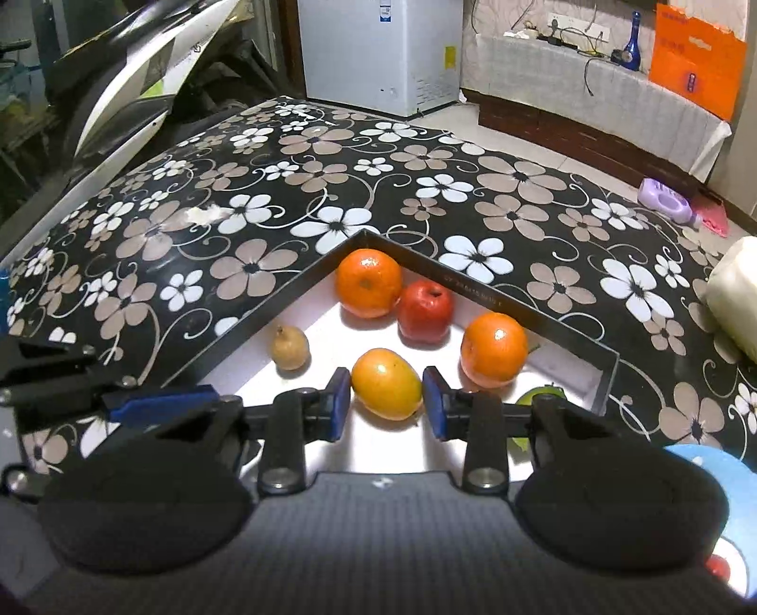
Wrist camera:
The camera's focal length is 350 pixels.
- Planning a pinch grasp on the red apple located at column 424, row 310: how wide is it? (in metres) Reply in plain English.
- The red apple located at column 424, row 310 is approximately 0.031 m in width.
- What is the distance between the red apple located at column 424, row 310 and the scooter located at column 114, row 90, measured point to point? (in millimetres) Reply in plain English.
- As the crow flies, the red apple located at column 424, row 310 to the scooter located at column 114, row 90 is 1062 mm.
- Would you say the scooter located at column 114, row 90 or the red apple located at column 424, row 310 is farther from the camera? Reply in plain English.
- Of the two, the scooter located at column 114, row 90 and the red apple located at column 424, row 310, the farther is the scooter.
